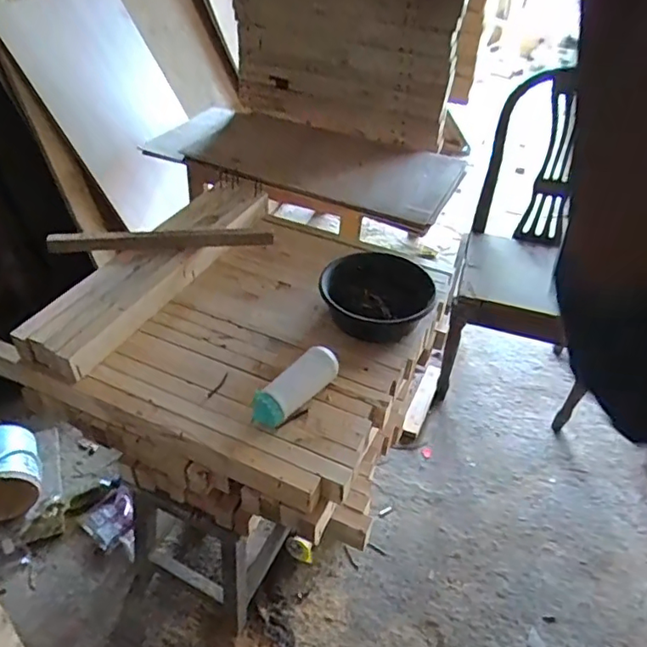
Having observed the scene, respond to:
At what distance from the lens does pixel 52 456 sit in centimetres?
180.0

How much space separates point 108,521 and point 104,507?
55mm

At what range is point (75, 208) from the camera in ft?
6.71

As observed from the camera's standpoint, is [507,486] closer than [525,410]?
Yes

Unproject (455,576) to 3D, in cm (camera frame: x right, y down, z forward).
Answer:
(36.2, 69.2, 155.6)

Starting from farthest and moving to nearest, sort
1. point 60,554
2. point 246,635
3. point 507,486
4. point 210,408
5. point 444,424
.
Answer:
point 444,424 > point 507,486 > point 60,554 > point 246,635 > point 210,408

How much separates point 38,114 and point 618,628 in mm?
2404

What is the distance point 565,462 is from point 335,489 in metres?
1.24

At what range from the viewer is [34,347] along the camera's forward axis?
1.09 m

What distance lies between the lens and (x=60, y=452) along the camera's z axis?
1.85 meters

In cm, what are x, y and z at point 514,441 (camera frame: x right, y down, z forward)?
(64.9, 40.0, 193.3)

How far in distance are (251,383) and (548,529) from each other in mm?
1116

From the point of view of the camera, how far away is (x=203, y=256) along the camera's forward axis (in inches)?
54.09

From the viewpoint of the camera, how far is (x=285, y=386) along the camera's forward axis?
1052mm

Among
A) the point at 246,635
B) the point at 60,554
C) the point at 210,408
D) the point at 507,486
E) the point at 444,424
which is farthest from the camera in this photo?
the point at 444,424

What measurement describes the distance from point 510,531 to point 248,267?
1.08 meters

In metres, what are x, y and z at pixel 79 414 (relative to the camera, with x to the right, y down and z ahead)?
(-0.476, 0.178, 1.107)

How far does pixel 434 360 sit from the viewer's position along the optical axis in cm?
213.9

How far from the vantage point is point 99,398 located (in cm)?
105.1

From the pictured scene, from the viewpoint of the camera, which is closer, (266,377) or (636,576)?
(266,377)

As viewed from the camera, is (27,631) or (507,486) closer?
(27,631)

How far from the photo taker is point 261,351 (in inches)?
46.07

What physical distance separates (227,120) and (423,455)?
1393 mm
